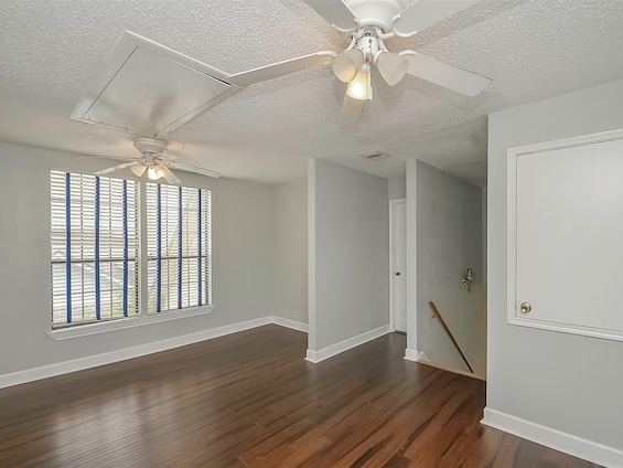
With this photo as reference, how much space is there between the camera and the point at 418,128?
274cm

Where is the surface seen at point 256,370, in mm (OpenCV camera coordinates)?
(-627, 1576, 3603)

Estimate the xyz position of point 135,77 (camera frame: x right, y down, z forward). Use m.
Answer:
(-1.06, -0.94, 1.92)

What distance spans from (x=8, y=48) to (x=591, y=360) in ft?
12.8

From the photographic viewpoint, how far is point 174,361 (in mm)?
3931

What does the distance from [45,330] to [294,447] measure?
3093mm

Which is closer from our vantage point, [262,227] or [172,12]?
[172,12]

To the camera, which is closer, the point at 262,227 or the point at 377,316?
the point at 377,316

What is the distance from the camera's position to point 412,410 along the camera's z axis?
2.66m

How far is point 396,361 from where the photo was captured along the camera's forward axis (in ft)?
12.2

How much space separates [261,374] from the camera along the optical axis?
348 centimetres

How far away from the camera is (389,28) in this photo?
1214mm

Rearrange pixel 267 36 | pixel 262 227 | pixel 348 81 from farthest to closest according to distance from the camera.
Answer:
pixel 262 227 > pixel 267 36 > pixel 348 81

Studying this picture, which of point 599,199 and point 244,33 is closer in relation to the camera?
point 244,33

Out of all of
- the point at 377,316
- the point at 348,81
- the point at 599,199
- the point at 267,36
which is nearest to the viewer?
the point at 348,81

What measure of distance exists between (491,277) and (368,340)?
2.49 m

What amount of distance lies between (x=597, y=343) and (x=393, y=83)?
2.19 meters

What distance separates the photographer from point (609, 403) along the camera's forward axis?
75.5 inches

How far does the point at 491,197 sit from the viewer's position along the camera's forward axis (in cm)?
243

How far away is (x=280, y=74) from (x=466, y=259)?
471 centimetres

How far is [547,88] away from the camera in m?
1.99

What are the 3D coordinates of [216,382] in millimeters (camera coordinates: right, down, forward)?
(-994, 1572, 3322)

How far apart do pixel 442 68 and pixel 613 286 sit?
185 centimetres
